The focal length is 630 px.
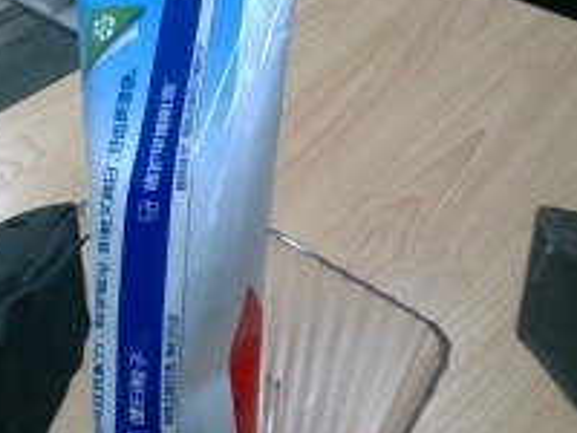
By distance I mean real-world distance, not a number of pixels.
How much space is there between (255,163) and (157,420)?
58 mm

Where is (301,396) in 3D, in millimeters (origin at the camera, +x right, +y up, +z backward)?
(4, -55, -187)

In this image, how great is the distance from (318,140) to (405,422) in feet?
0.747

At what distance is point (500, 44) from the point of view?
42.0 centimetres

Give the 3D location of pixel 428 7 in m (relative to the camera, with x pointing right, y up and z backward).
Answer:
(0.098, 0.146, -0.452)

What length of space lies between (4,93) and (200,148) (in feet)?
4.587

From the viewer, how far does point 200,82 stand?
130 millimetres

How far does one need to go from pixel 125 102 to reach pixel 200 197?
0.083 ft

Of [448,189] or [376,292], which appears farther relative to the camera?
[448,189]

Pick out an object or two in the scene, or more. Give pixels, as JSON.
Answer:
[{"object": "clear plastic cup", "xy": [347, 414]}]

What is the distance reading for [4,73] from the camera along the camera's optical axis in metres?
1.411

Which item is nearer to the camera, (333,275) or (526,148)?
(333,275)

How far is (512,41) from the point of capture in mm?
423

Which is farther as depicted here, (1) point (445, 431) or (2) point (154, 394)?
(1) point (445, 431)

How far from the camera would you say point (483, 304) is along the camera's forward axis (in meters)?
0.275

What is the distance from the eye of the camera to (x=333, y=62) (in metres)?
0.400

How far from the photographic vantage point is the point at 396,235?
301 mm

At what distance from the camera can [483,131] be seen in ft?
1.175
